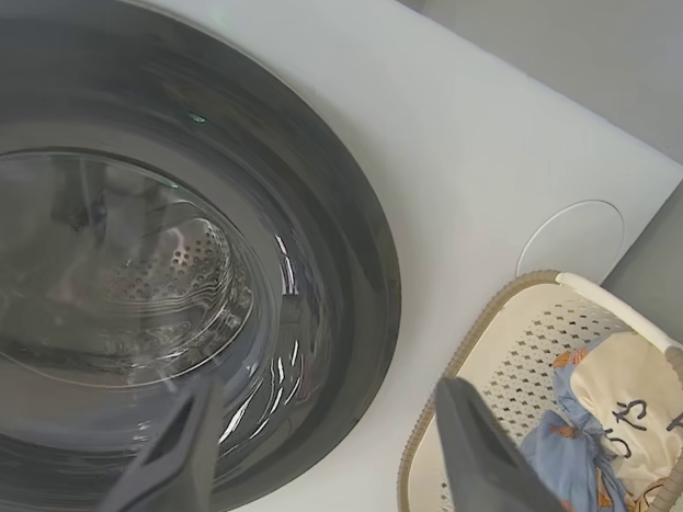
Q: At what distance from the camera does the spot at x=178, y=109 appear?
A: roughly 332 millimeters
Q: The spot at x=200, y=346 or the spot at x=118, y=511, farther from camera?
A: the spot at x=200, y=346
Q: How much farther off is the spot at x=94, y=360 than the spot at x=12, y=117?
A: roughly 165 millimeters
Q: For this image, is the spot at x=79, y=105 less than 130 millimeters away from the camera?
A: no
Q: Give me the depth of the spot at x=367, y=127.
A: roughly 406 millimeters
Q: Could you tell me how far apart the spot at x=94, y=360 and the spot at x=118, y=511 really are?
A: roughly 466 millimeters
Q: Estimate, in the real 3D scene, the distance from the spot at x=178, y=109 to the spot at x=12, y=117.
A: roughly 97 millimeters
